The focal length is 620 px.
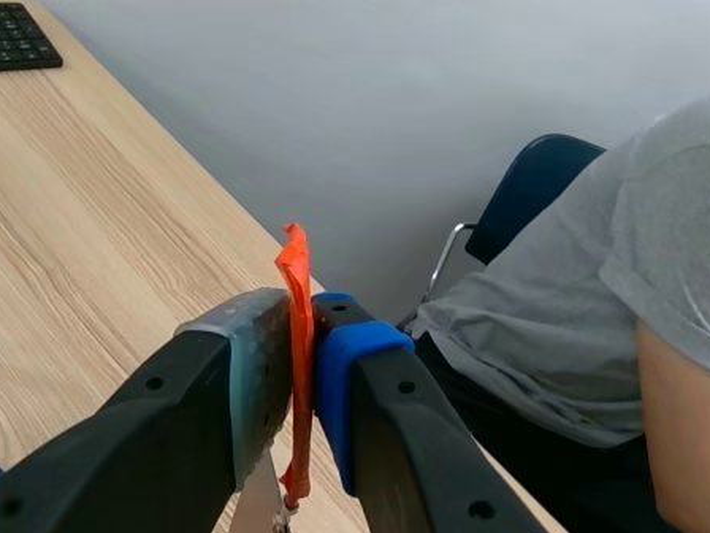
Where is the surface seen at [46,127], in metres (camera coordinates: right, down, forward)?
(-0.317, -0.143, 0.645)

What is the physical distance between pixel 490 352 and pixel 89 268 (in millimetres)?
492

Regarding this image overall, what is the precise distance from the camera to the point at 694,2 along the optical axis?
2.764 ft

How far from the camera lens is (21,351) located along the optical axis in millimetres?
462

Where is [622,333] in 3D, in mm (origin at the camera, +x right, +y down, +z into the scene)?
(296, 75, 679)

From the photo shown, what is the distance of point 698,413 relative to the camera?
0.557 m

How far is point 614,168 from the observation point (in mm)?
693

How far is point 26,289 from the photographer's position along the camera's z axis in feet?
1.644

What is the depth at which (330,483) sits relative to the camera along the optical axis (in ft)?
1.552

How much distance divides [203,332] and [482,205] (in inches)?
39.02

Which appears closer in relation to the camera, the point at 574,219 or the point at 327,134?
the point at 574,219

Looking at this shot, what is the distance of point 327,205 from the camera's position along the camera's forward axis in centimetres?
104.3

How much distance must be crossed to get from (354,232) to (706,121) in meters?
0.612

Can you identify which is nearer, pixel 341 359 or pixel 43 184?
pixel 341 359

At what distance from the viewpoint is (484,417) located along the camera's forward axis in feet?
2.649

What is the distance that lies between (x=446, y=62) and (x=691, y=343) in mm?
520

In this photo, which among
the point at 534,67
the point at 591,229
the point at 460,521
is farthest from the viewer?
the point at 534,67
